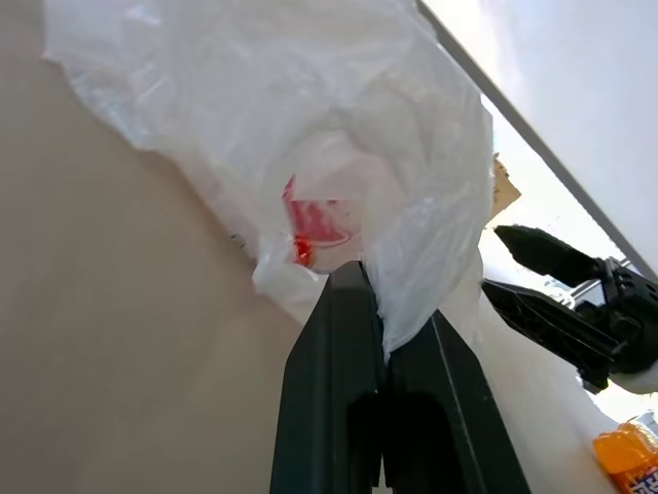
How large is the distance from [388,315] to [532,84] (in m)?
0.96

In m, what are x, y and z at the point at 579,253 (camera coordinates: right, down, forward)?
(0.179, 0.004, 0.292)

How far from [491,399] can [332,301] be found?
0.095 ft

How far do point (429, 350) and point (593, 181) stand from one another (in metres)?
1.09

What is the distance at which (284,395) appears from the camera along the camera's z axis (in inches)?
2.38

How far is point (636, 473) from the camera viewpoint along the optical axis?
418 millimetres

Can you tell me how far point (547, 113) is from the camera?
34.63 inches

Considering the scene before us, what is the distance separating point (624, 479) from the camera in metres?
0.42

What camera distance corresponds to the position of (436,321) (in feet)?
0.22

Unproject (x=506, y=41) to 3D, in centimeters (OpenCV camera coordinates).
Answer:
(35.4, -42.0, 81.7)

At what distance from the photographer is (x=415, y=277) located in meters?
0.07

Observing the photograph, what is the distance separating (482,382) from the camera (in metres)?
0.06

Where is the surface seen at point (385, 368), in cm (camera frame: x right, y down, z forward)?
(0.8, 1.8, 6.2)

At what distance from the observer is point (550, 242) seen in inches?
11.75

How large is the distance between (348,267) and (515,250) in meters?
0.27

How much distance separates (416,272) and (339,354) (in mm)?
21

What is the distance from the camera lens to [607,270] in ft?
0.89
